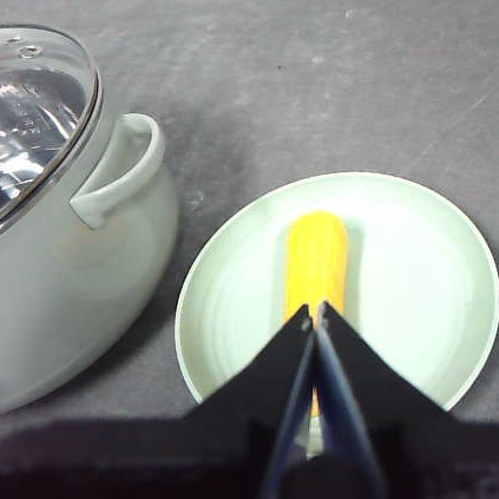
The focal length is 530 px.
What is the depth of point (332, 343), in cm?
10.5
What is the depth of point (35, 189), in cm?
26.9
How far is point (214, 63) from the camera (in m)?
0.580
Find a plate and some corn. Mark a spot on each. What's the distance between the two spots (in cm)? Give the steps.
Plate: pixel (425, 275), depth ~ 34.8 cm
Corn: pixel (317, 253), depth ~ 33.3 cm
Offset in the image plane ~ 7.2 cm
Depth offset = 34.8 - 33.3 = 1.5 cm
Straight-line distance = sqrt(offset in the image plane**2 + depth offset**2) = sqrt(7.2**2 + 1.5**2) = 7.4 cm
